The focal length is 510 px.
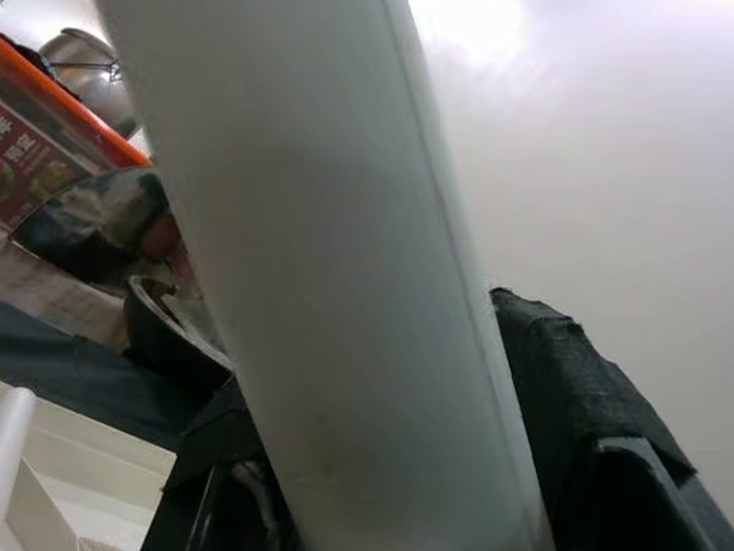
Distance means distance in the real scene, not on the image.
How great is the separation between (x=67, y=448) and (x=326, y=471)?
1.543 ft

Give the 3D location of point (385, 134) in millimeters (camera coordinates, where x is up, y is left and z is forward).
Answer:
(15, -2, 56)

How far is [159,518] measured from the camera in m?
0.062

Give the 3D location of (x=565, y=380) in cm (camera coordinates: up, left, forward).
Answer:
(-1.3, -2.4, 6.3)

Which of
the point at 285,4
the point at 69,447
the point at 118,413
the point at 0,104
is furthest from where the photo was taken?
the point at 0,104

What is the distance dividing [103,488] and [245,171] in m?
0.494

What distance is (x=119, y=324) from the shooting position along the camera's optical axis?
3.297 ft

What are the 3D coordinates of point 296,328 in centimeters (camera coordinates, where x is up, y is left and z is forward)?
(-0.6, 0.8, 5.6)

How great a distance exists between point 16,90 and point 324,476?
1122 mm

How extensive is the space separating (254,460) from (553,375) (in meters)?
0.039

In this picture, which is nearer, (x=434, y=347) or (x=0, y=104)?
(x=434, y=347)

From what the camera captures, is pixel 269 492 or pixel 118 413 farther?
pixel 118 413

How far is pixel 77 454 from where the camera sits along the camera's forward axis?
0.441m

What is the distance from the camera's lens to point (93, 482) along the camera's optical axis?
0.444 metres

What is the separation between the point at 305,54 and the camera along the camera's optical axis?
0.053m

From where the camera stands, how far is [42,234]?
957 millimetres

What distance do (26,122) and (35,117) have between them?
17 mm

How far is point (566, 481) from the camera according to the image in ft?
0.197

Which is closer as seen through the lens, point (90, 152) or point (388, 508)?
point (388, 508)

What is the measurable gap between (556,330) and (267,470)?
0.042 metres

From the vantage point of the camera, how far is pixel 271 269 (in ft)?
0.187

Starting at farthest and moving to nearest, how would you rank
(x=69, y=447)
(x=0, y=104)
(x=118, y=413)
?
(x=0, y=104)
(x=118, y=413)
(x=69, y=447)

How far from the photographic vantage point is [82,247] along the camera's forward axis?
100.6 cm
